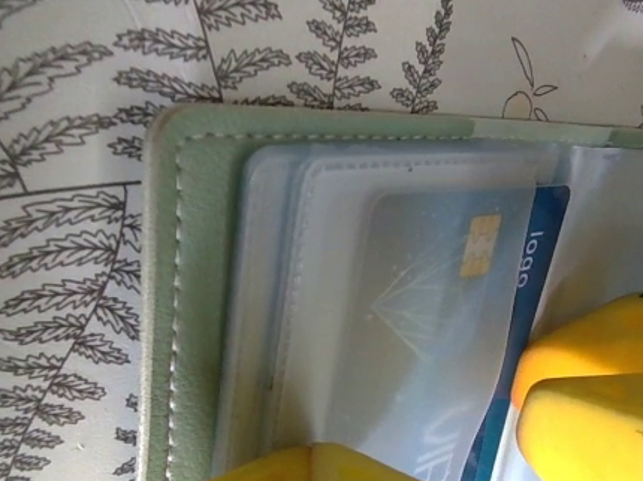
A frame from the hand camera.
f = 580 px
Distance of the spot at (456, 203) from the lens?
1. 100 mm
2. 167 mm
1
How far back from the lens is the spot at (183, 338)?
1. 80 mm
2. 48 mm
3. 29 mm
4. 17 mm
1
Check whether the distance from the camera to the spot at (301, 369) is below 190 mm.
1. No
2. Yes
2
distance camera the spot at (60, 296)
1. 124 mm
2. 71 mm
2
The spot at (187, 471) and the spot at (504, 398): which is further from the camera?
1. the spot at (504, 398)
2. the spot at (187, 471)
1
